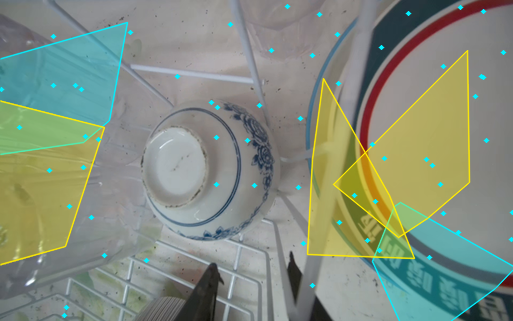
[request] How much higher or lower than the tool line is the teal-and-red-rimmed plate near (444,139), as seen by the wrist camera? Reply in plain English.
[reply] I'd say 5.1 cm up.
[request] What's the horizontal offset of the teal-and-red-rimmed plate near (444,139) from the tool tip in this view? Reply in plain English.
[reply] Around 12.9 cm to the right.
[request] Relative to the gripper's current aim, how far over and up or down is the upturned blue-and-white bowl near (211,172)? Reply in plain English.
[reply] Just 2.2 cm to the left and 4.0 cm up.
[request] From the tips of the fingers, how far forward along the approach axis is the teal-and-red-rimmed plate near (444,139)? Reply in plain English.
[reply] It's 5.2 cm.
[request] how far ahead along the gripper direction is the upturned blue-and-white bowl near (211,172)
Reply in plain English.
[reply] The upturned blue-and-white bowl near (211,172) is 3.0 cm ahead.
